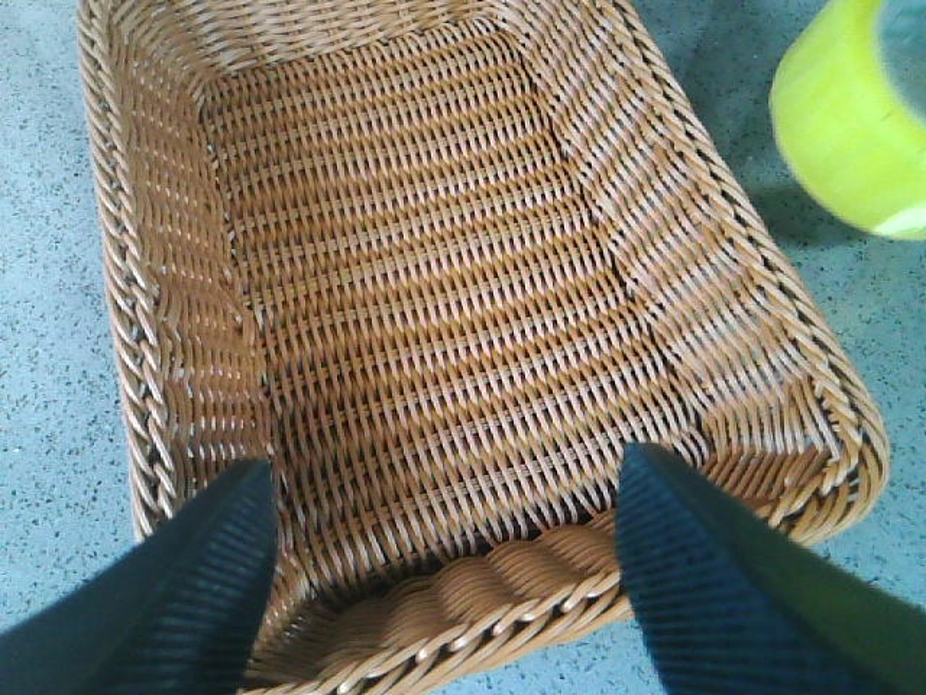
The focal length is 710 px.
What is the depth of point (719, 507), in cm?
9.2
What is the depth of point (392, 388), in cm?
30.0
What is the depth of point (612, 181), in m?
0.327
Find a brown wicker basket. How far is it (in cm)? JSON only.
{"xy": [436, 290], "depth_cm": 32.1}
